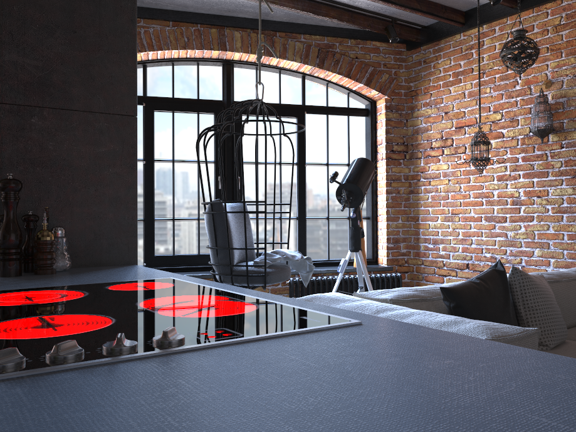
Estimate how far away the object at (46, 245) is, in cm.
159.5
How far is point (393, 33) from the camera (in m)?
4.816
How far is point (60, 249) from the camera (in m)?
1.621
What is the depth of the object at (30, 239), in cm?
163.8
